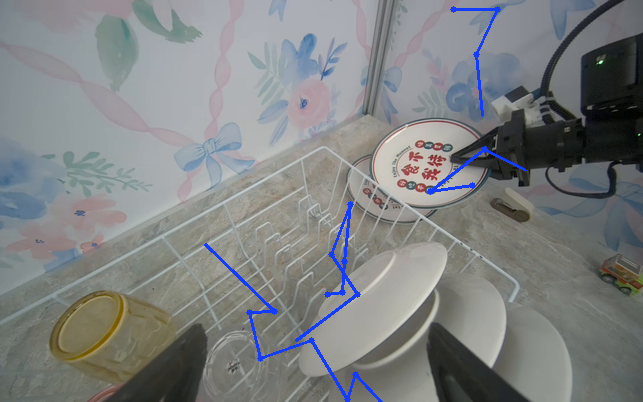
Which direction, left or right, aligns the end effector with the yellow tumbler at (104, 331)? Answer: left
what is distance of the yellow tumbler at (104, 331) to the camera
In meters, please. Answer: 0.223
